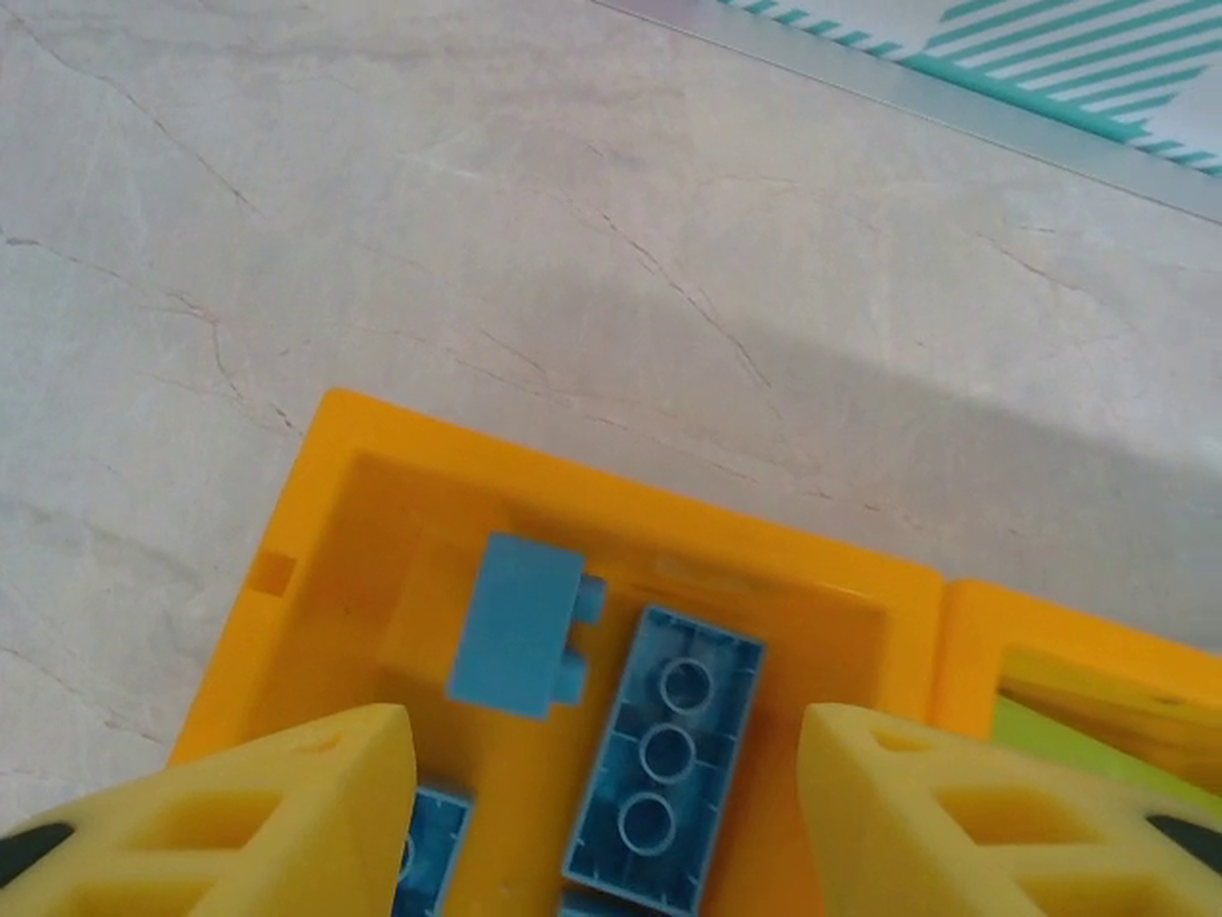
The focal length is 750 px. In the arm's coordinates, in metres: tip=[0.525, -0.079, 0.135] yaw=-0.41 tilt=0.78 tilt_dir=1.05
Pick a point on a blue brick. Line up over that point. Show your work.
Blue brick: at (440, 812)
Going straight down, the gripper lands at: (558, 727)
Gap right in the picture ≈ -0.027 m
Gap up in the picture ≈ -0.018 m
Picture right, in the arm's axes = (cos(yaw), sin(yaw)) = (cos(-0.41), sin(-0.41)) = (0.917, -0.399)
Picture up, in the arm's axes = (-sin(yaw), cos(yaw)) = (0.399, 0.917)
Move = gap right × picture right + gap up × picture up = -0.027 × (0.917, -0.399) + (-0.018) × (0.399, 0.917) = (-0.032, -0.006) m
New position = tip + move = (0.525, -0.079) + (-0.032, -0.006) = (0.493, -0.085) m
Distance to move = √((-0.032)² + (-0.006)²) = 0.033 m
Lined up before moving (within 0.02 m)? 0.033 ≥ 0.02, so no
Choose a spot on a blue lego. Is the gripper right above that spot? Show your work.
Blue lego: at (673, 736)
Going straight down, the gripper lands at: (558, 727)
Gap right in the picture ≈ 0.026 m
Gap up in the picture ≈ -0.003 m
Picture right, in the arm's axes = (cos(yaw), sin(yaw)) = (cos(-0.41), sin(-0.41)) = (0.917, -0.399)
Picture up, in the arm's axes = (-sin(yaw), cos(yaw)) = (0.399, 0.917)
Move = gap right × picture right + gap up × picture up = 0.026 × (0.917, -0.399) + (-0.003) × (0.399, 0.917) = (0.023, -0.013) m
New position = tip + move = (0.525, -0.079) + (0.023, -0.013) = (0.548, -0.092) m
Distance to move = √(0.023² + (-0.013)²) = 0.026 m
Lined up (within 0.02 m)? 0.026 ≥ 0.02, so no
